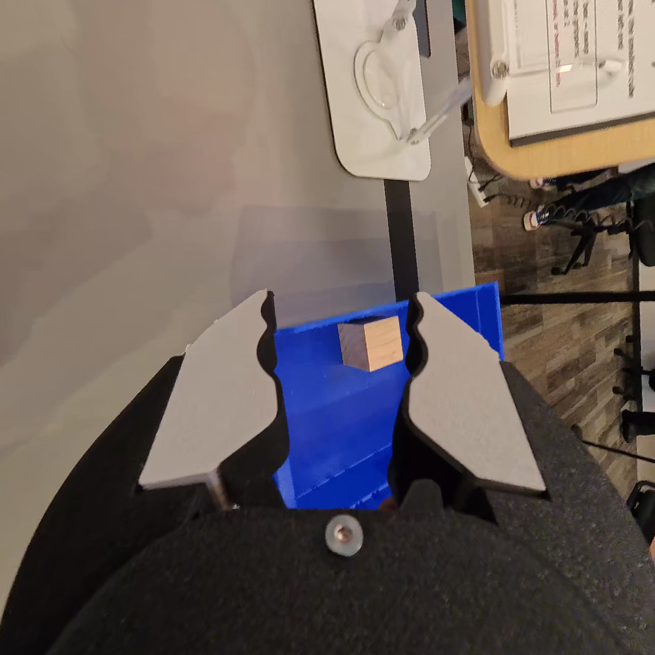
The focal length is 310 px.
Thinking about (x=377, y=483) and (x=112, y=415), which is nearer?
(x=112, y=415)

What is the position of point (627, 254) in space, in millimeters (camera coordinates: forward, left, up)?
(3148, -3189, 776)

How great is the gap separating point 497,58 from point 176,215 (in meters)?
0.28

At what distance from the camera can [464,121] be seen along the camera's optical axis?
1595 mm

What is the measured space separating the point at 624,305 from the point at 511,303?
8.069ft

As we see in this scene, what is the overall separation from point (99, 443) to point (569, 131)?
1.129ft

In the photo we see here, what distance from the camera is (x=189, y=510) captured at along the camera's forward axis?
5.8cm

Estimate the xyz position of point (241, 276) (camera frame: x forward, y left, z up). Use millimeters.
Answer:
(307, 83, 50)

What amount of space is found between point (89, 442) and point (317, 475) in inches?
8.60

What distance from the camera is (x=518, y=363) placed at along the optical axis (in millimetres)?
2023

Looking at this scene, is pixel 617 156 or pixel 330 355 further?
pixel 330 355

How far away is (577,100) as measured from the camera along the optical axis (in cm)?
23.1

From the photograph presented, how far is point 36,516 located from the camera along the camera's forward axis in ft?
0.78

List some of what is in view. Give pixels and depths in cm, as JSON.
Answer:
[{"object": "tan desk", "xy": [574, 149], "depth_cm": 23.9}, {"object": "wood-pattern floor", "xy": [554, 330], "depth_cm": 230.1}, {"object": "grey table", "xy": [110, 149], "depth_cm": 24.9}, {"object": "plain wooden cube", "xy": [370, 344], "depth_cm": 33.0}, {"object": "blue bin", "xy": [332, 411], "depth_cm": 36.8}]

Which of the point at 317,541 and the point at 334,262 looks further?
the point at 334,262

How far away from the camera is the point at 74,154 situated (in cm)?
23.7

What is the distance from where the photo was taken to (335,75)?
0.35 meters

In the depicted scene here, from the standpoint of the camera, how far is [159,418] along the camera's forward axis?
7.4 cm
